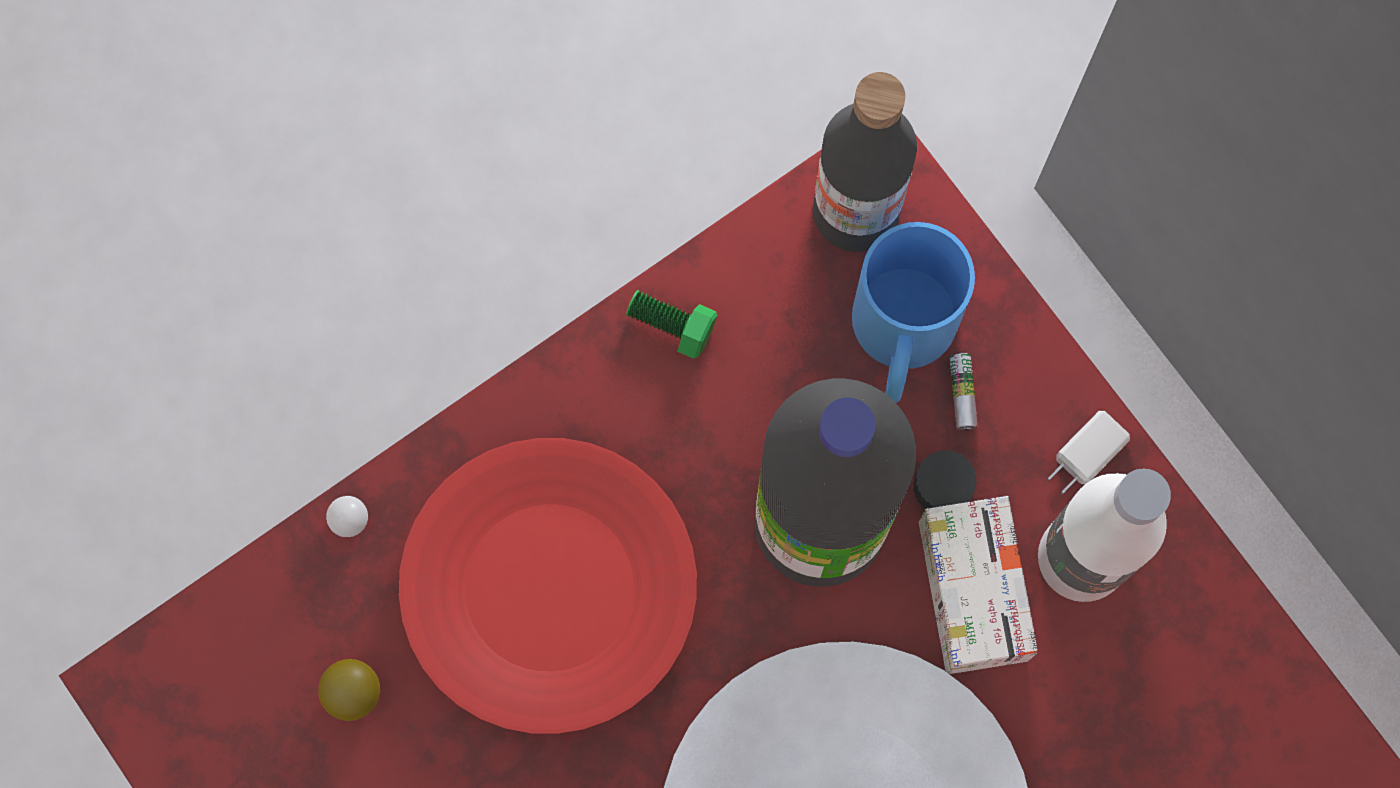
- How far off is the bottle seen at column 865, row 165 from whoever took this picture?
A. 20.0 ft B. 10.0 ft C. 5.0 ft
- C. 5.0 ft
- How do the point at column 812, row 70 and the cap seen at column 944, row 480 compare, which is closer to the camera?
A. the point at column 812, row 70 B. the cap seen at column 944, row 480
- B. the cap seen at column 944, row 480
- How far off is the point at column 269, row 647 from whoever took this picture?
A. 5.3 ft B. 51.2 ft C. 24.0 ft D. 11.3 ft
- A. 5.3 ft
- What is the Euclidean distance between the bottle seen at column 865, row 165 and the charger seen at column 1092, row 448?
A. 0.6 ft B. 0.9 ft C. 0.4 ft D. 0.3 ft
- B. 0.9 ft
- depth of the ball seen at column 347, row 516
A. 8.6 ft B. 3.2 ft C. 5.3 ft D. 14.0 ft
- C. 5.3 ft
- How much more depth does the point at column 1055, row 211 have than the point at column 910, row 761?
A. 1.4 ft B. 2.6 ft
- B. 2.6 ft
